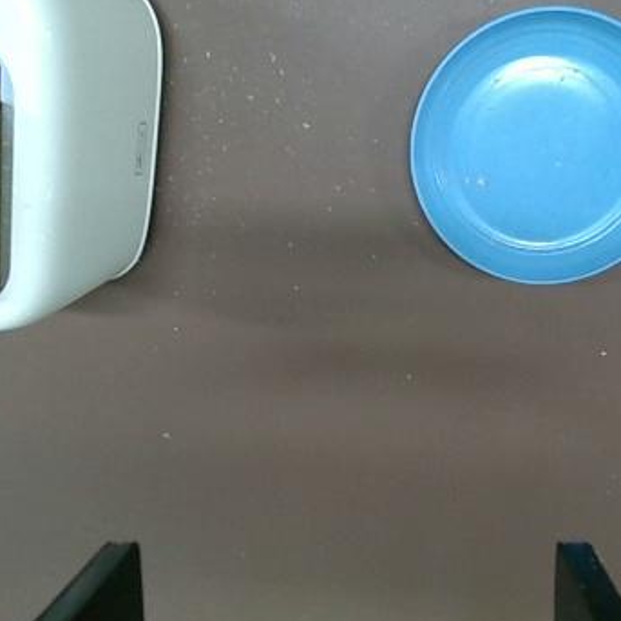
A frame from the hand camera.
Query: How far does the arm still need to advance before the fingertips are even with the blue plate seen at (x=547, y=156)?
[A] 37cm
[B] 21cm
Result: A
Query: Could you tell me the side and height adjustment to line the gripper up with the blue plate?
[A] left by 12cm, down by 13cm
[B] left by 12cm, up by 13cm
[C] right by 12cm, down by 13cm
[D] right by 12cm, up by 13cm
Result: D
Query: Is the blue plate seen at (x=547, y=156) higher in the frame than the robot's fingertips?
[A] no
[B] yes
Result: B
